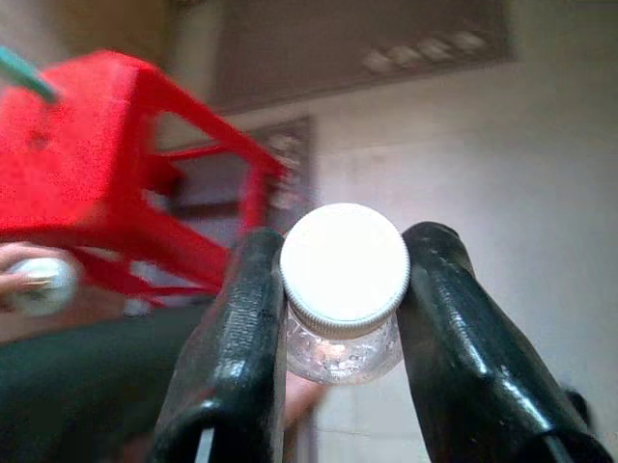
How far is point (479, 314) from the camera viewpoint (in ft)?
0.206

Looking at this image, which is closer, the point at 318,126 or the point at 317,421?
the point at 317,421

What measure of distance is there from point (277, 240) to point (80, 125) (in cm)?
59.9

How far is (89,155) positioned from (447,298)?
0.596 metres

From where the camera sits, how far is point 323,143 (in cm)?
94.1

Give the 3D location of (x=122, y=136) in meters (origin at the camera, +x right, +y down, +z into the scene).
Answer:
(-0.267, -0.135, 0.557)

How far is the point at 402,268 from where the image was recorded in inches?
3.21

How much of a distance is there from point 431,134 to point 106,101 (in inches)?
24.93

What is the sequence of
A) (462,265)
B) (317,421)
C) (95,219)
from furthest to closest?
(317,421), (95,219), (462,265)

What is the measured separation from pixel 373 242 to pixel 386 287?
0.011m

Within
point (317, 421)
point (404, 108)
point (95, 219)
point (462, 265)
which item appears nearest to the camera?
point (462, 265)

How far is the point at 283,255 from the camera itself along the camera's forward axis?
0.278 feet

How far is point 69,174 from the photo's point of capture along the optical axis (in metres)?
0.551

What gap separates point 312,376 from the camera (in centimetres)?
10.7

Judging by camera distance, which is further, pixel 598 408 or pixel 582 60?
pixel 582 60

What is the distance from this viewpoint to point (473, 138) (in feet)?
2.777

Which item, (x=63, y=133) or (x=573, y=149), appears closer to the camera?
(x=63, y=133)

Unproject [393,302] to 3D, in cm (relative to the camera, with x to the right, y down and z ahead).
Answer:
(1.6, 1.4, 7.8)

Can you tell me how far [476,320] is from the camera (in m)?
0.062

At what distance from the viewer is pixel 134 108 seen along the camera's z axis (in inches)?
22.85

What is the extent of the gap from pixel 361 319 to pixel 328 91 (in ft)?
3.231

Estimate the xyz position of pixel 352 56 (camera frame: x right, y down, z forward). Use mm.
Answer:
(106, -447, 1002)
